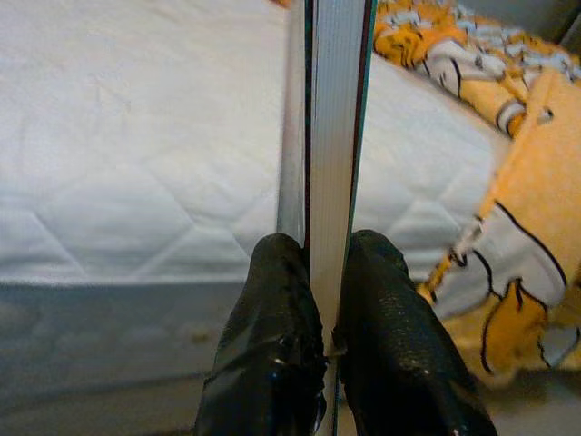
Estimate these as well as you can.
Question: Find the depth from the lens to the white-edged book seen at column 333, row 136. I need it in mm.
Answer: Approx. 66mm

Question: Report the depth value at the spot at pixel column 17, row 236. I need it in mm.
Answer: Approx. 376mm

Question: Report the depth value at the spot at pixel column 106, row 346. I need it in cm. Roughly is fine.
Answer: Approx. 49cm

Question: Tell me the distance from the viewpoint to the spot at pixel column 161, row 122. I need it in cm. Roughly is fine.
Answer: Approx. 50cm

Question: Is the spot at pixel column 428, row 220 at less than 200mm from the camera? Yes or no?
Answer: No

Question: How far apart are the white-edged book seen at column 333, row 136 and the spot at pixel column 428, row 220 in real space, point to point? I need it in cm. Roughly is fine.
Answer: Approx. 49cm

